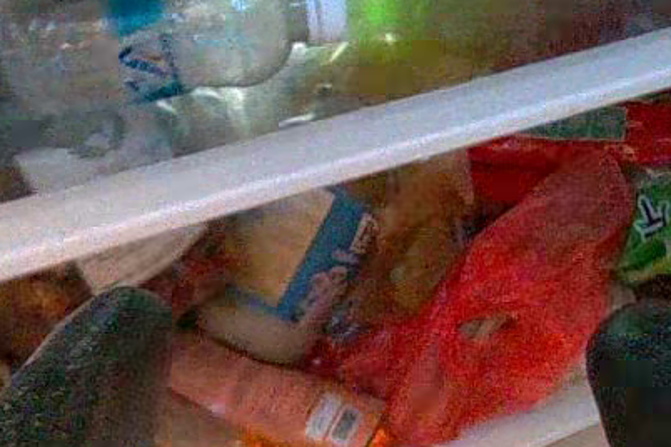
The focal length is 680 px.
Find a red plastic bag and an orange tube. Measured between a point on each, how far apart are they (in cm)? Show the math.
Red plastic bag: pixel (499, 307), depth ~ 36.0 cm
Orange tube: pixel (274, 399), depth ~ 36.3 cm
Gap in the image plane ~ 12.9 cm
Depth gap = 36.3 - 36.0 = 0.3 cm
Total distance = sqrt(gap in the image plane**2 + depth gap**2) = sqrt(12.9**2 + 0.3**2) = 12.9 cm
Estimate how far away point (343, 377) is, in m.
0.383
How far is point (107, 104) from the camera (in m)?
0.291
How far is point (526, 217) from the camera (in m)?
0.360
